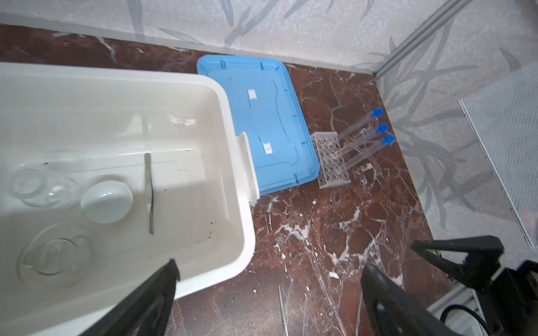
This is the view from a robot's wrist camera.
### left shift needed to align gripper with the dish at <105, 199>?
yes

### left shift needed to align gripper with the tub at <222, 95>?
yes

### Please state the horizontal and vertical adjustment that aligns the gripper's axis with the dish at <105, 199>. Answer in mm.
258 left, then 92 down

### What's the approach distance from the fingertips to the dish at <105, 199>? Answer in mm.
192

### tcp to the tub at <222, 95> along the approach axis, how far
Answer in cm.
21.0

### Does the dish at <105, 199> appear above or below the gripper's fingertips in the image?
above

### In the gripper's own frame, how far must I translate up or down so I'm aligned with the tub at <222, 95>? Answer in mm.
54 up

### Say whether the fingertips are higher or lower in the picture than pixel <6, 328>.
higher

